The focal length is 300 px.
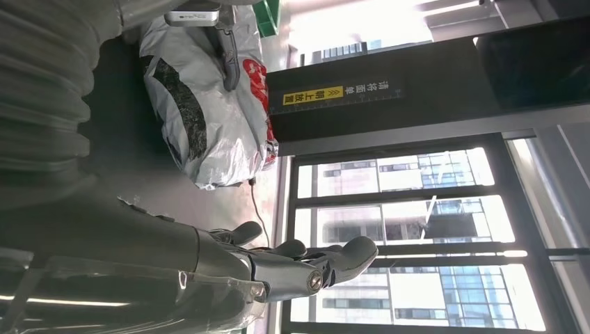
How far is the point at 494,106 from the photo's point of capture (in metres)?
0.34

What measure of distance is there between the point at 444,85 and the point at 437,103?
0.088 ft

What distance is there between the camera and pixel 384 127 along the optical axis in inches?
14.85

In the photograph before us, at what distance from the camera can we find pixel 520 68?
0.35 metres

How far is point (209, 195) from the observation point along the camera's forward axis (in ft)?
1.43

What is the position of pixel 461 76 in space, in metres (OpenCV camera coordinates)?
(0.209, -0.119, 0.371)

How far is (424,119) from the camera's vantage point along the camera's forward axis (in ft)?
1.20

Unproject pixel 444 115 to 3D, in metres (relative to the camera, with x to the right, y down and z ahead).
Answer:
(0.182, -0.066, 0.359)

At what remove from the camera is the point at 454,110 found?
357 millimetres

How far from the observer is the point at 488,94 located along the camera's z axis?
0.35 meters

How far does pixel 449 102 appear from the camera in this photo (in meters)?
0.36

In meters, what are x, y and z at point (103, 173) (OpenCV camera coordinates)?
(-0.172, 0.002, 0.268)

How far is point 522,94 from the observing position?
0.34 m
